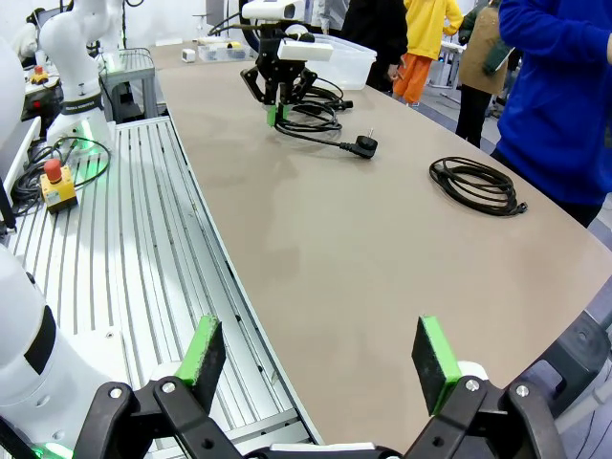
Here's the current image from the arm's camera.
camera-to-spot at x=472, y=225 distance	0.449 metres.
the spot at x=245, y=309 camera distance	0.475 metres.
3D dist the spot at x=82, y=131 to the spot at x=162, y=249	0.515 metres.
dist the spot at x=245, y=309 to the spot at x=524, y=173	0.711 metres.
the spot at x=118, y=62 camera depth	1.613 metres.
